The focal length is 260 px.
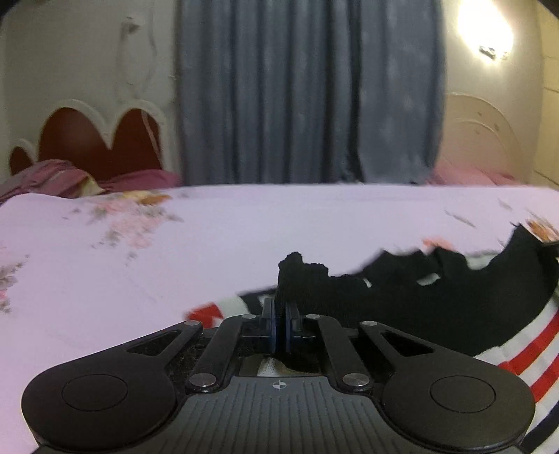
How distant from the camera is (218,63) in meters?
1.127

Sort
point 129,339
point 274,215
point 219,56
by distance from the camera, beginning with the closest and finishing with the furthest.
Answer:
point 129,339 < point 274,215 < point 219,56

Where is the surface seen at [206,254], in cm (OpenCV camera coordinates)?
(-8.3, 1.4, 28.6)

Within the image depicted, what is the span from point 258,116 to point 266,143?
166 millimetres

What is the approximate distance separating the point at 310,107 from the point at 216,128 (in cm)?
53.4

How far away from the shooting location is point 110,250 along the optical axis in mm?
277

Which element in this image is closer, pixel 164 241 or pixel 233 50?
pixel 164 241

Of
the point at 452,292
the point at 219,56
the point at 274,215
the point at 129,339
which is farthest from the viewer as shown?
the point at 219,56

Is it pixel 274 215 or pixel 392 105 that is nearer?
pixel 274 215

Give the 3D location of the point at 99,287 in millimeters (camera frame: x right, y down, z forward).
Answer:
(-189, 48, 225)

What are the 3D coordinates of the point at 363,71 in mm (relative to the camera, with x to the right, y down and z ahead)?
(470, -962, 1193)

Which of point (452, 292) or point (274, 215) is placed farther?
point (274, 215)

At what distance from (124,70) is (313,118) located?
46.42 inches

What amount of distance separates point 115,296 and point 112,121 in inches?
58.43

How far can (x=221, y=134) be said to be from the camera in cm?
133.0

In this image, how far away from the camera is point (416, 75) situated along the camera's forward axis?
48.04 inches

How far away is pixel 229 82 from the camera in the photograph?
1210 millimetres

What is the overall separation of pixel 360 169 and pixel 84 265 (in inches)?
57.45

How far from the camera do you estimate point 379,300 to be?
0.226 m

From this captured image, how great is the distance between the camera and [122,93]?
44.90 inches

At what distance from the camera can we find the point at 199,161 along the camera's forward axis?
4.545 feet

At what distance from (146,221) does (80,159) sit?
1.444 meters

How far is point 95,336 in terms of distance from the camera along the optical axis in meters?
0.176
